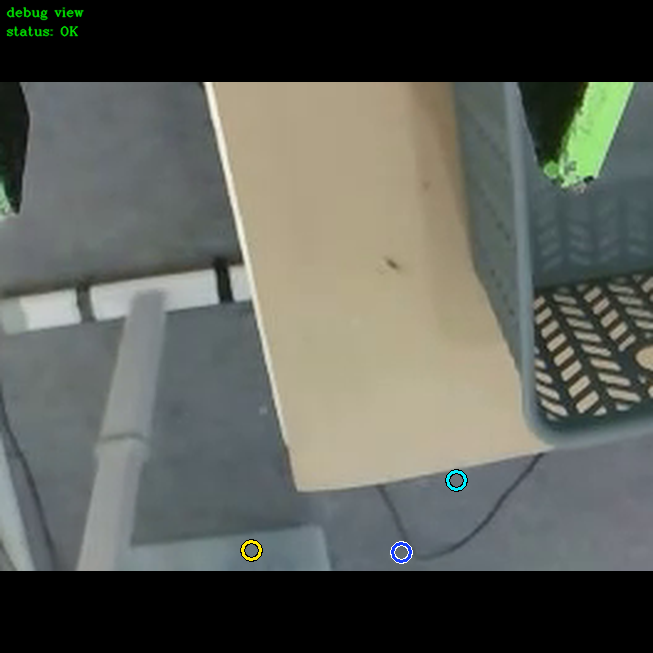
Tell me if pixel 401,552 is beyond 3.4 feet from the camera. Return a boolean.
True

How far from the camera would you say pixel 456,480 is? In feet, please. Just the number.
5.5

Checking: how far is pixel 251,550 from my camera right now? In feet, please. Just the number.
5.5

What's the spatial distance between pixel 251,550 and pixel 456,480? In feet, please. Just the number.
1.3

